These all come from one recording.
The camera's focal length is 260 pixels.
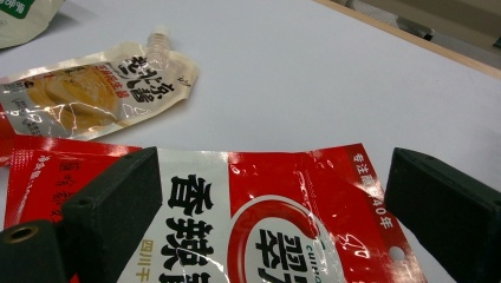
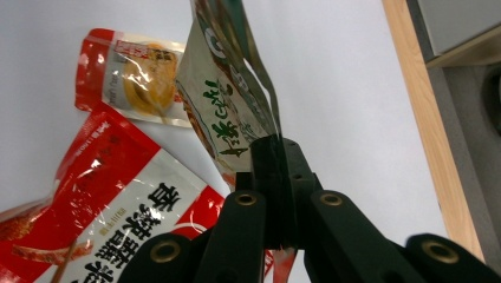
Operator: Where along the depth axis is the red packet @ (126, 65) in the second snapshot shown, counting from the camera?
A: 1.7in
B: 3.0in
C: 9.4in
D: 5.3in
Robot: C
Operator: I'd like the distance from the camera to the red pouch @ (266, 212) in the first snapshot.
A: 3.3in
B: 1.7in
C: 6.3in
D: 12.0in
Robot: C
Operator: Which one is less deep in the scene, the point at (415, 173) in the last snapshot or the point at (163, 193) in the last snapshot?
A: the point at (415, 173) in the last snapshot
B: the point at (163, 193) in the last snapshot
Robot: B
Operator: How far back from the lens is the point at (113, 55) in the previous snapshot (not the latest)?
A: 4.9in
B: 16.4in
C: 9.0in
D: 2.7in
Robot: C
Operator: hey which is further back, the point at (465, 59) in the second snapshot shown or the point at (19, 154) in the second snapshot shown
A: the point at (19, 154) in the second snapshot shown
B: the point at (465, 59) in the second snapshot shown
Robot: B
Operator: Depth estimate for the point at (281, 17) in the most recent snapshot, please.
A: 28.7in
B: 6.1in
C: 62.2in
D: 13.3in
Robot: D
